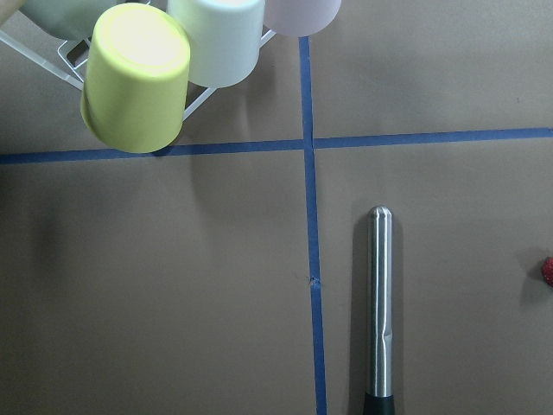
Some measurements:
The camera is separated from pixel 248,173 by 39.0 cm.
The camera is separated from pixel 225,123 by 39.2 cm.
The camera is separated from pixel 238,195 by 39.0 cm.
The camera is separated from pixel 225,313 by 38.8 cm.
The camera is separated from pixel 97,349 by 38.9 cm.
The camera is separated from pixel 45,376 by 38.9 cm.
